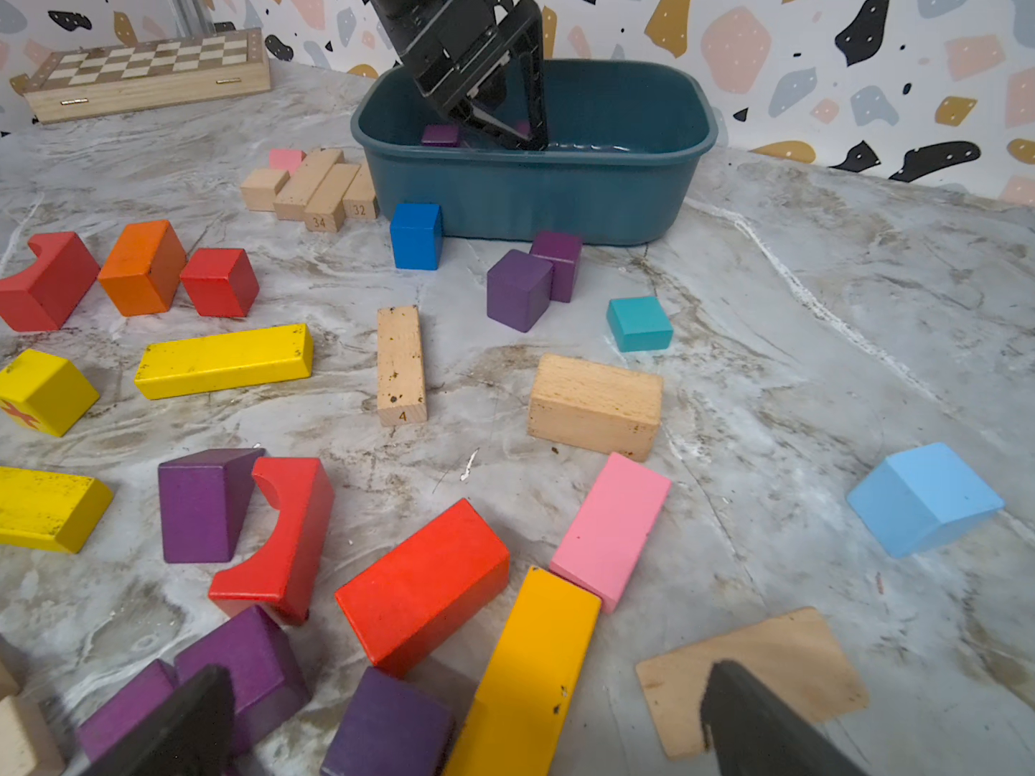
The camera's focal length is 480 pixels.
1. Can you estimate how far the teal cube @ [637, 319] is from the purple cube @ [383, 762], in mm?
233 millimetres
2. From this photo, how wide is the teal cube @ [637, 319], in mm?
32 millimetres
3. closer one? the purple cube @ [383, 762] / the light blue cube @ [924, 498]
the purple cube
